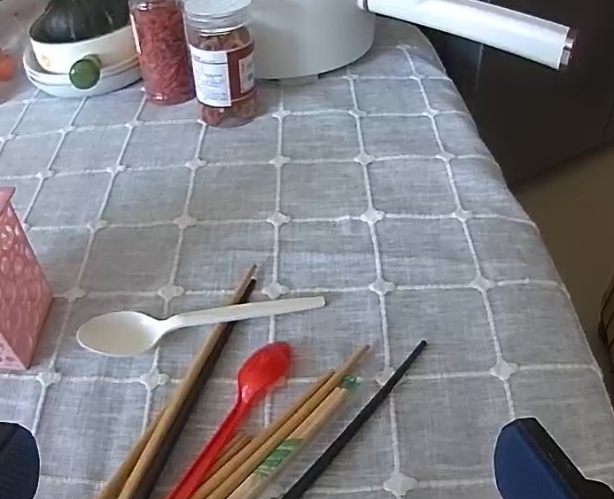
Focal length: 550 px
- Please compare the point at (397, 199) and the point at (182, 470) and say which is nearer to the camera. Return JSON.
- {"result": "point at (182, 470)"}
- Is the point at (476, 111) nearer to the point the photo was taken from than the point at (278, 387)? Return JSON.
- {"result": false}
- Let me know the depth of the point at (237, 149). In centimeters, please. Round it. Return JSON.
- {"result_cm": 47}
